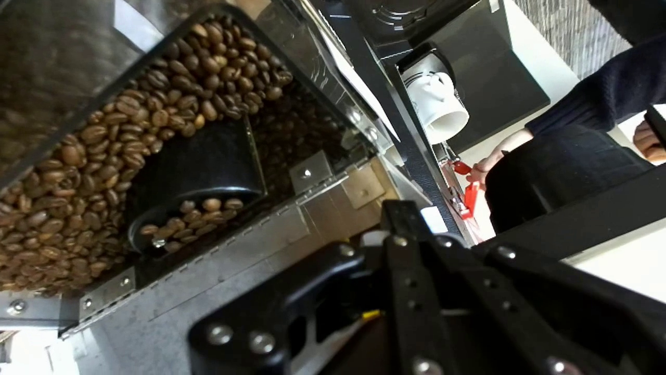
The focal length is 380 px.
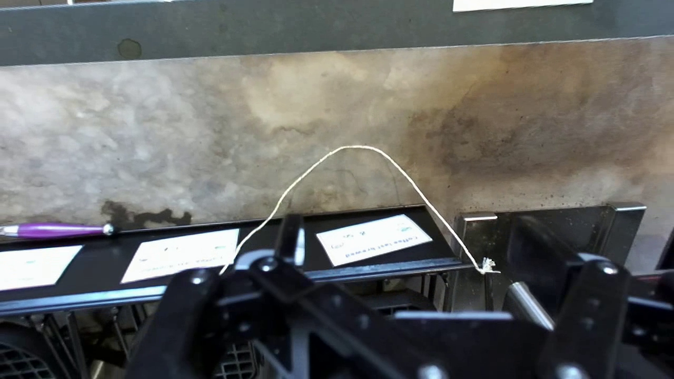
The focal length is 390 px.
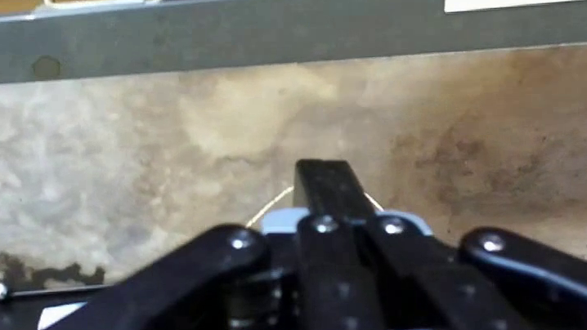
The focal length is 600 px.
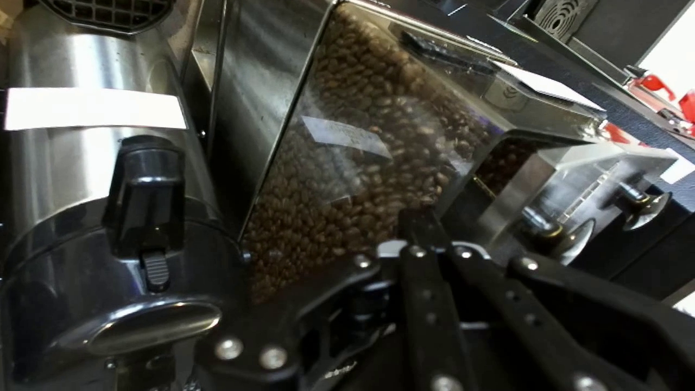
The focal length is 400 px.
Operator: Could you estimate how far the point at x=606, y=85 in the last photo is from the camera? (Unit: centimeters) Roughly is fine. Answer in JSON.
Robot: {"result_cm": 48}
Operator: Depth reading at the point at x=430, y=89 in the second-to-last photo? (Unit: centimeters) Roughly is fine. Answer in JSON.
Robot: {"result_cm": 44}
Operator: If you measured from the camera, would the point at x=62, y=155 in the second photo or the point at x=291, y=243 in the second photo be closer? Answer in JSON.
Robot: {"result": "point at x=291, y=243 in the second photo"}
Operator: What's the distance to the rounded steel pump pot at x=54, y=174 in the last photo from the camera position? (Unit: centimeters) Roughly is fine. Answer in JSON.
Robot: {"result_cm": 24}
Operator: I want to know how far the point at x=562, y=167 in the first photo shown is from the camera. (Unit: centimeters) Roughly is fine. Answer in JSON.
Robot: {"result_cm": 36}
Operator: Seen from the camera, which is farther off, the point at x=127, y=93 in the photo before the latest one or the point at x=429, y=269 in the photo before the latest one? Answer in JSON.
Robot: {"result": "point at x=127, y=93 in the photo before the latest one"}
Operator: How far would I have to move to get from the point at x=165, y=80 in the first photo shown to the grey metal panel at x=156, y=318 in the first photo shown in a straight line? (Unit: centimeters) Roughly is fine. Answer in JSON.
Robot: {"result_cm": 15}
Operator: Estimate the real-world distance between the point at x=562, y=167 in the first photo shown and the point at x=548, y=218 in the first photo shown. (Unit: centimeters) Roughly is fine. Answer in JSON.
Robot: {"result_cm": 8}
